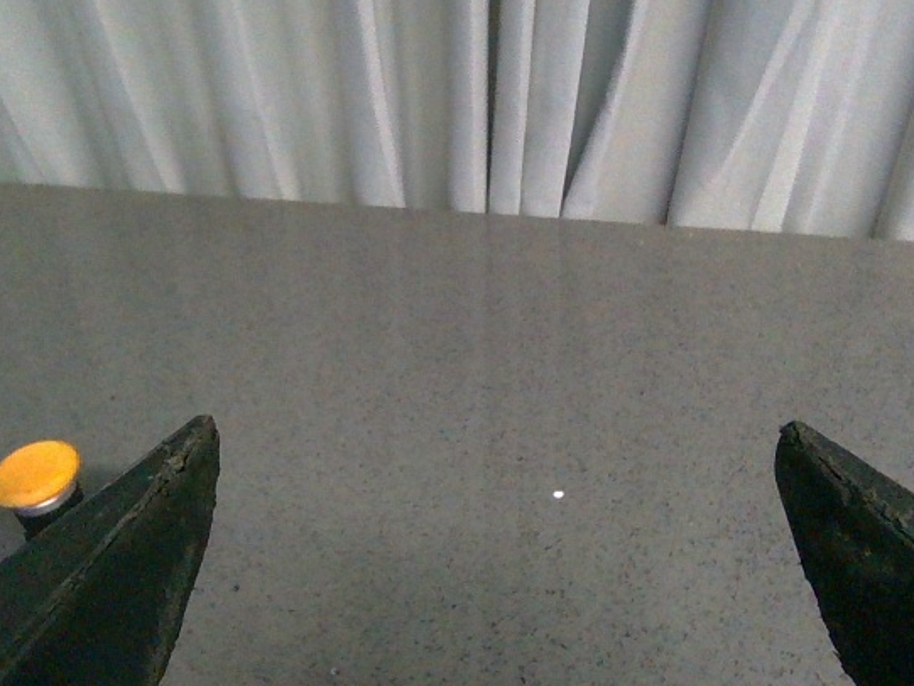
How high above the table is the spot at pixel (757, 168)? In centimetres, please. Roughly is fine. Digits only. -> 7
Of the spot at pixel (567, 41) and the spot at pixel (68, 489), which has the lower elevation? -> spot at pixel (68, 489)
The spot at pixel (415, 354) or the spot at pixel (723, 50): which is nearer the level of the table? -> spot at pixel (415, 354)
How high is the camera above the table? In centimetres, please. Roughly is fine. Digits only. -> 31
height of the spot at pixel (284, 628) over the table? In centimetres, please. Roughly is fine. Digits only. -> 0
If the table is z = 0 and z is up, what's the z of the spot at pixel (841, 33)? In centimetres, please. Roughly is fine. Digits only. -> 19
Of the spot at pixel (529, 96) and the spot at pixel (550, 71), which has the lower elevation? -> spot at pixel (529, 96)
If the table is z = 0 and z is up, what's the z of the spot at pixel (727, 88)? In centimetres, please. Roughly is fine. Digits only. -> 14
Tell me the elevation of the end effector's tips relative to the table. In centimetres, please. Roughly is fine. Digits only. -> 23
